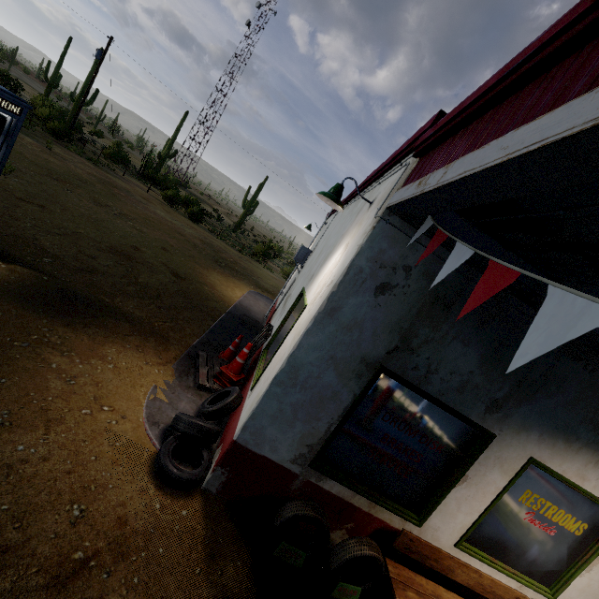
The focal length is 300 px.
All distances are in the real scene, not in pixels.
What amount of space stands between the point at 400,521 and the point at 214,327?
6185mm

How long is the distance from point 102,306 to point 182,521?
4.51 meters

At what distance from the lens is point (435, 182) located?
2092 mm

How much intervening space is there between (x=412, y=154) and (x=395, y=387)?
2701mm

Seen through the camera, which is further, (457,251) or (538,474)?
(538,474)

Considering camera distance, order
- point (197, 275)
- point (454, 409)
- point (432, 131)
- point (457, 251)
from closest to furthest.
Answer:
point (457, 251)
point (432, 131)
point (454, 409)
point (197, 275)

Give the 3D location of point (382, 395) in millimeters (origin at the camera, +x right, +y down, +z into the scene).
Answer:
(1007, 1166, 3641)

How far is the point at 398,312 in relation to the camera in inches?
134

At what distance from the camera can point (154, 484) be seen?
3484 millimetres

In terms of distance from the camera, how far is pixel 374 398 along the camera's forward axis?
365cm

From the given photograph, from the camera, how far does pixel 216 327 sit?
8477 mm

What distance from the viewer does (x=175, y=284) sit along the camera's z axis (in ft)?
31.6

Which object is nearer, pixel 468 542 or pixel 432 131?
pixel 432 131

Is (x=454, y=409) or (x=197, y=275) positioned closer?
(x=454, y=409)

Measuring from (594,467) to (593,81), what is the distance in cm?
477

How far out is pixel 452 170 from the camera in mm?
1905

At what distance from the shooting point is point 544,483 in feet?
12.8

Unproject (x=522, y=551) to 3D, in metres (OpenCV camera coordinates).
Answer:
(3.05, 3.44, 4.09)

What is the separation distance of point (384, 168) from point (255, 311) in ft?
27.7

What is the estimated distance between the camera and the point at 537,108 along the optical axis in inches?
54.8

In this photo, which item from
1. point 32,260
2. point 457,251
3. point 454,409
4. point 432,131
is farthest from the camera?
point 32,260

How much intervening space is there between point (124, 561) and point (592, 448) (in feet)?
17.6

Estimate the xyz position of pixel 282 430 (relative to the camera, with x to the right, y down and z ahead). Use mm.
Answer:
(-211, 1594, 3656)
